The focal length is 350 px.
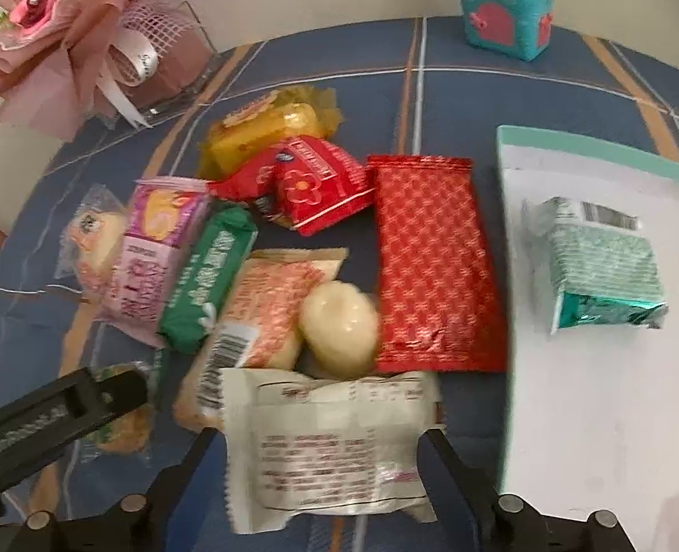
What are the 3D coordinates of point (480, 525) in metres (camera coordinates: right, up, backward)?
(0.033, -0.054, -0.060)

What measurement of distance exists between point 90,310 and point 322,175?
20.5 centimetres

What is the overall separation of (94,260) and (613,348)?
0.303m

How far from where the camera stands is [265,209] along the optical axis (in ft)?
0.612

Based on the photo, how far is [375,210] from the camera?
194 mm

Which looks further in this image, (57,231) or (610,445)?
(57,231)

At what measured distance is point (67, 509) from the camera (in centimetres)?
14.6

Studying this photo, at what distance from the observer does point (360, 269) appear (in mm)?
179

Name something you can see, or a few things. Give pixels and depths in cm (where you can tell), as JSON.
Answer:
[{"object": "teal box", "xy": [507, 11]}, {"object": "white wrapper", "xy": [324, 446], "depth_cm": 10.6}, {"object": "pink flower bouquet", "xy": [83, 23]}, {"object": "teal pack", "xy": [598, 263], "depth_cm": 12.0}, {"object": "white tray", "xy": [598, 423], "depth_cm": 11.2}, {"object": "long red pack", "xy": [432, 263], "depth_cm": 15.8}]

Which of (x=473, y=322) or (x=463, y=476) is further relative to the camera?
(x=473, y=322)

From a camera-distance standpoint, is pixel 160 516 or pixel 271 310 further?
pixel 271 310

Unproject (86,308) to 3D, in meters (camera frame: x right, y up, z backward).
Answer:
(-0.200, -0.017, -0.227)

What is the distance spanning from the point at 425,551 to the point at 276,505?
6.7cm

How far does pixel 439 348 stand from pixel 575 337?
67mm

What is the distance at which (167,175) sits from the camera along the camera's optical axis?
0.901ft

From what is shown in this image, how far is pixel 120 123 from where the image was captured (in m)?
0.410

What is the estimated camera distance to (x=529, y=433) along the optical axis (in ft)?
0.391

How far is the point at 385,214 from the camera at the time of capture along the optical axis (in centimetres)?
17.1
